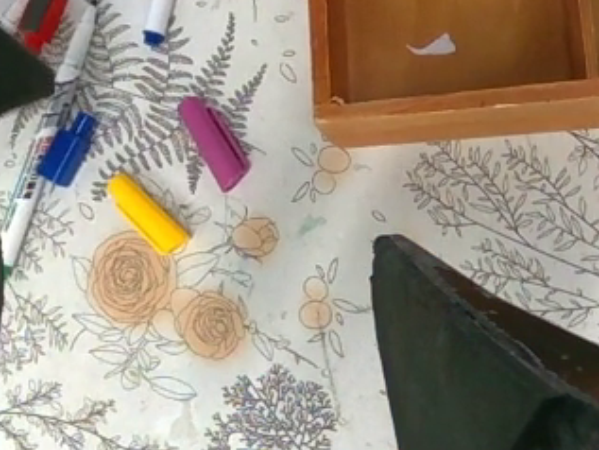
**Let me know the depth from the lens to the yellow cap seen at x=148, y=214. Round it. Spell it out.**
Thirteen inches

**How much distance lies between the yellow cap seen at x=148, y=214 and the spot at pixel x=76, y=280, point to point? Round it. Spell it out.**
Two inches

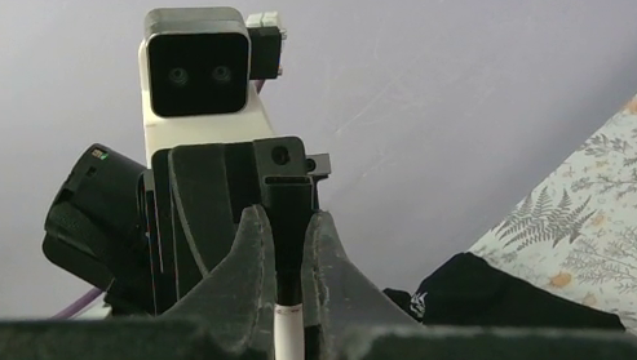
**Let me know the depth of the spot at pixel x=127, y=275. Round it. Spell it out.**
Twelve inches

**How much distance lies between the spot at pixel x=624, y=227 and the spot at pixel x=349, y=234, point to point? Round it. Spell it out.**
Twelve inches

